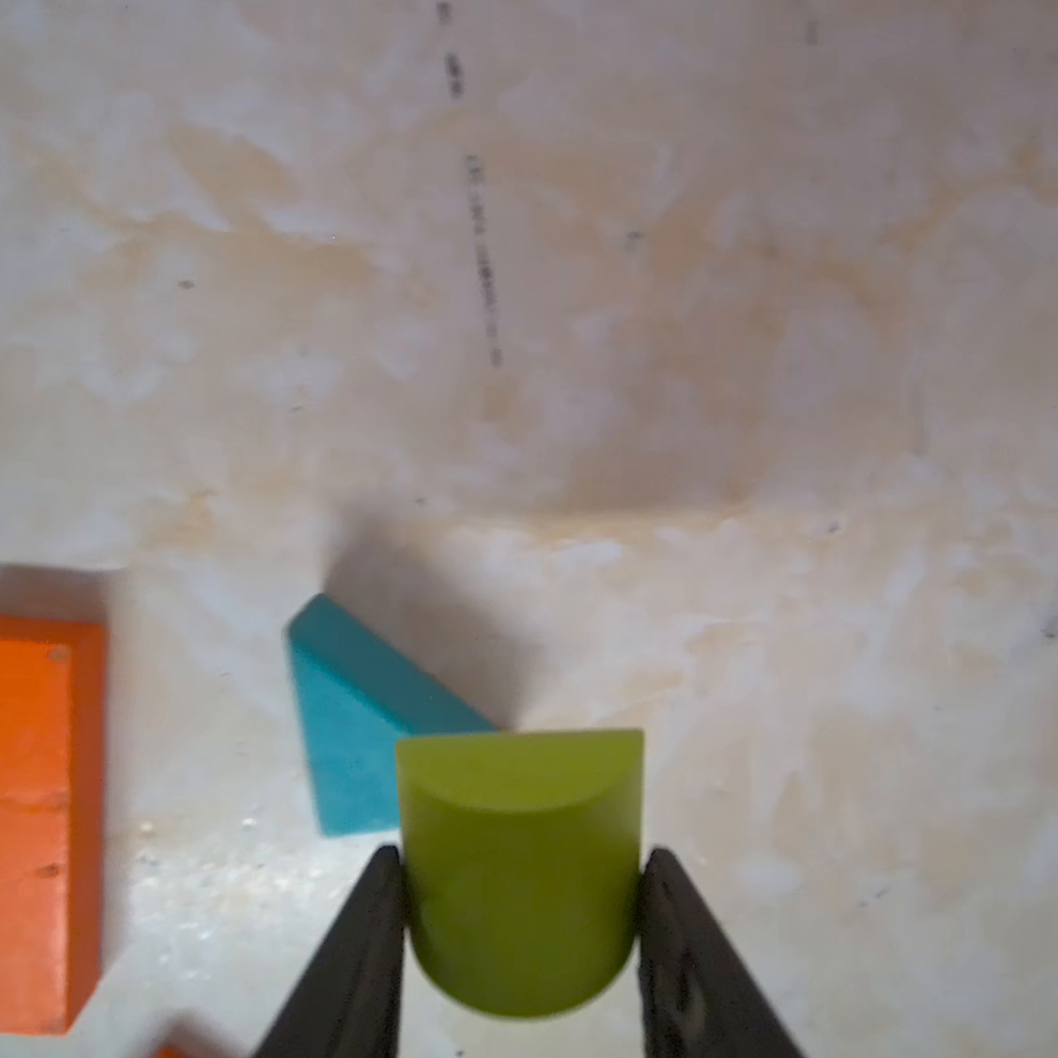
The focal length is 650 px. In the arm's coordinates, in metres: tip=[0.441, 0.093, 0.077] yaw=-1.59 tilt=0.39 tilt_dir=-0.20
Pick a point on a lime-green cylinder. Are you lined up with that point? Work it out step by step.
Lime-green cylinder: pixel (518, 796)
Going straight down, the gripper lands at: (501, 898)
Gap right in the picture ~ 0.002 m
Gap up in the picture ~ 0.019 m
Picture right, in the arm's axes = (cos(yaw), sin(yaw)) = (cos(-1.59), sin(-1.59)) = (-0.019, -1.000)
Picture up, in the arm's axes = (-sin(yaw), cos(yaw)) = (1.000, -0.019)
Move = gap right * picture right + gap up * picture up = 0.002 * (-0.019, -1.000) + 0.019 * (1.000, -0.019) = (0.019, -0.002) m
Goal = tip + move = (0.441, 0.093) + (0.019, -0.002) = (0.460, 0.091) m
Length of the move = sqrt(0.019**2 + (-0.002)**2) = 0.019 m
Lined up (within 0.02 m)? 0.019 < 0.02, so yes
